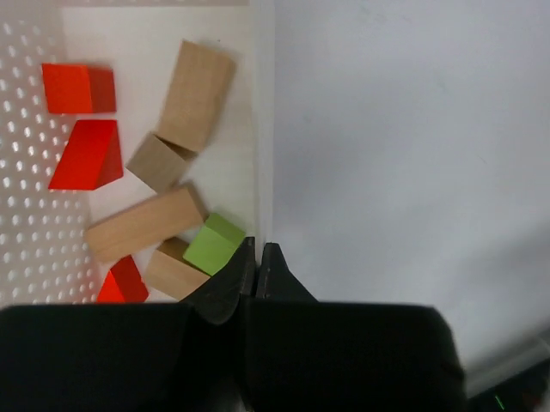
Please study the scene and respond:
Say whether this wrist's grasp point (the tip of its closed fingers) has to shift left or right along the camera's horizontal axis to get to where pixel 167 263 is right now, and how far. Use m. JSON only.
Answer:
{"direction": "left", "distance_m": 0.060}

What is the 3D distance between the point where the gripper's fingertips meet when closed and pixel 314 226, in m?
0.141

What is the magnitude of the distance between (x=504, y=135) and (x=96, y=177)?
0.347m

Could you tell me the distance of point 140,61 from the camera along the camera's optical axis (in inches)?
7.16

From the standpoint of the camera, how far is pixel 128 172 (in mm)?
200

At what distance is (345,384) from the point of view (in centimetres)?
2.9

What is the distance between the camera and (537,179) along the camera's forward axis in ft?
1.151

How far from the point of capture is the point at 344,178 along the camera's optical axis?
0.912 ft

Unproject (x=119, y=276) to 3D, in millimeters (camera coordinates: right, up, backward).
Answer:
(-97, -42, -208)

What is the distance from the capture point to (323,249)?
0.295m

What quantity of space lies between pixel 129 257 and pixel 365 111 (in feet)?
0.665

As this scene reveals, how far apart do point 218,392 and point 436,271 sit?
13.28 inches

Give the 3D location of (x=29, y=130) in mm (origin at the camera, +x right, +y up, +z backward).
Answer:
(-127, 41, -173)

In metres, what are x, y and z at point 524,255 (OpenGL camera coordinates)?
(0.289, -0.054, -0.386)

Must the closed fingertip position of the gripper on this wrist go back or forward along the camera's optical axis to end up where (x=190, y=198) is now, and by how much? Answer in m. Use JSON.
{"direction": "forward", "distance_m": 0.048}

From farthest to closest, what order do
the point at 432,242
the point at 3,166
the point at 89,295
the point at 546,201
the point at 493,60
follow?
the point at 546,201, the point at 432,242, the point at 493,60, the point at 89,295, the point at 3,166

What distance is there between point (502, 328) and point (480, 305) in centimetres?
6.7

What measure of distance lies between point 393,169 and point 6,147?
10.48 inches

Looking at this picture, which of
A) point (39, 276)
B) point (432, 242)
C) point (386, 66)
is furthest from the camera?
point (432, 242)

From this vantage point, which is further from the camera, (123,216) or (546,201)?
(546,201)

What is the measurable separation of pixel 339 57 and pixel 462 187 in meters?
0.178

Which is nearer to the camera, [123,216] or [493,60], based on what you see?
[123,216]

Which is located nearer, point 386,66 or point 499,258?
point 386,66

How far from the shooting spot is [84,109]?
6.89 inches

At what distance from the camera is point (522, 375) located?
1.469 feet

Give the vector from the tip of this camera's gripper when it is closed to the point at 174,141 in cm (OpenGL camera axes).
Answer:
(-4.9, 5.4, -3.7)

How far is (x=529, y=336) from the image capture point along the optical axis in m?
0.445
